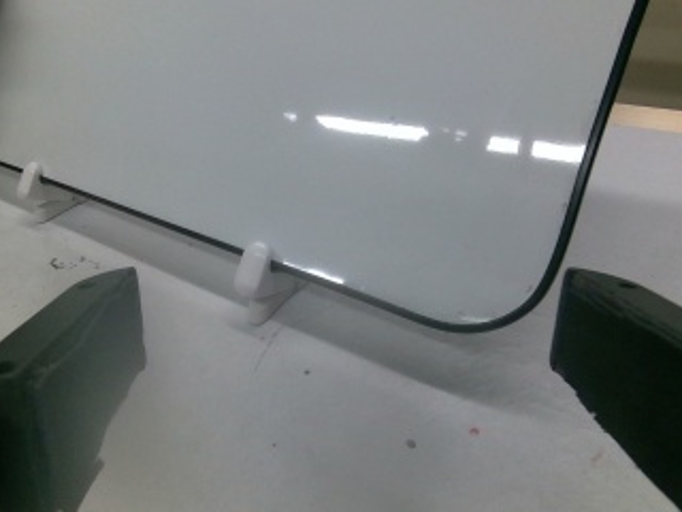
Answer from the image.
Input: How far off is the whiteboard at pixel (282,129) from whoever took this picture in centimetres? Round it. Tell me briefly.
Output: 19 centimetres, roughly.
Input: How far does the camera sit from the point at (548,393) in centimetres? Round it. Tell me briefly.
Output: 17 centimetres from the camera.
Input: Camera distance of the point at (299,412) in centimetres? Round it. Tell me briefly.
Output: Close to 16 centimetres.
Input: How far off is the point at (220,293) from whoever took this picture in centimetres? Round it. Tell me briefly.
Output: Estimated at 21 centimetres.
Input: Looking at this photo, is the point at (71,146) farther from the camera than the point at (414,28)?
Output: yes
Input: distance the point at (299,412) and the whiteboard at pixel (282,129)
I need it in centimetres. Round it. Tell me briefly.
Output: ~11 centimetres
